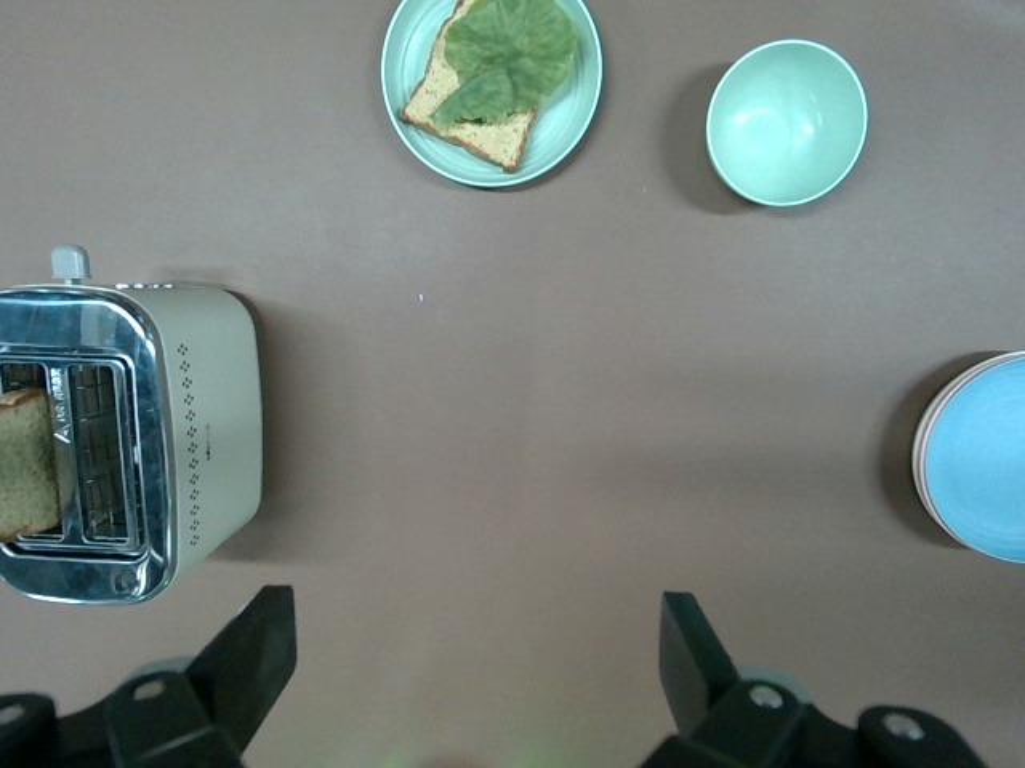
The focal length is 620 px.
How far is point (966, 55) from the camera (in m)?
0.554
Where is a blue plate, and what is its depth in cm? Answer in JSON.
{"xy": [979, 464], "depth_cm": 58.7}
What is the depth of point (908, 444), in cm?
61.3
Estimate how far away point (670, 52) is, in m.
0.564
